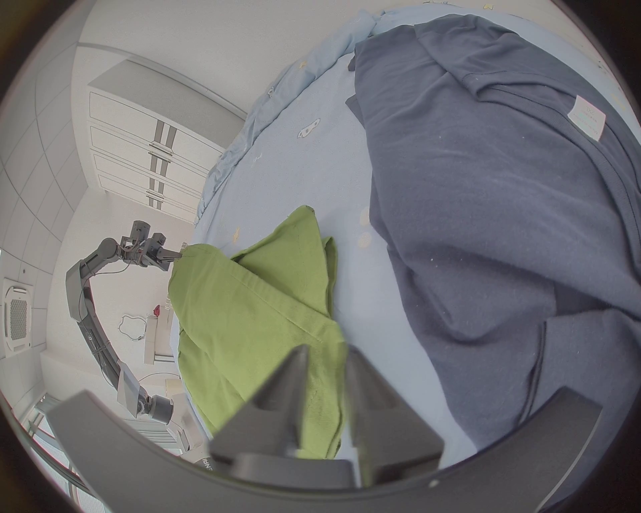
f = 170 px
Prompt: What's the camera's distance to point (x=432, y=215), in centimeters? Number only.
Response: 7.2

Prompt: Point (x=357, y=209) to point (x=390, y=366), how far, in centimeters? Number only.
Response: 11.0

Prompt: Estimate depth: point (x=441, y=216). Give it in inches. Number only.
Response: 2.7

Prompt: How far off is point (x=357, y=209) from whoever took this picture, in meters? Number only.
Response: 0.131

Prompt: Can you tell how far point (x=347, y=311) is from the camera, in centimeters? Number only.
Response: 11.1

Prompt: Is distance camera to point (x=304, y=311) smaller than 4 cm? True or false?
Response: False.

